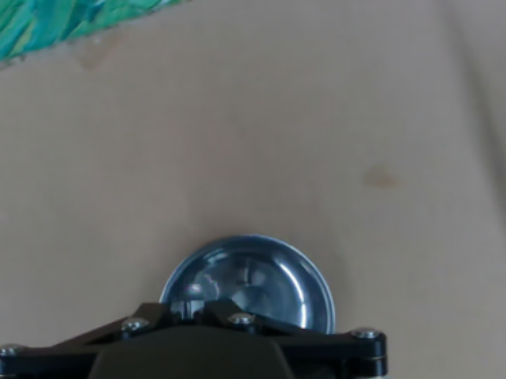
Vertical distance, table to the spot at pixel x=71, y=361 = 15.6 cm
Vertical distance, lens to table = 27.6 cm
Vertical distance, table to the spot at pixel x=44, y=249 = 0.0 cm
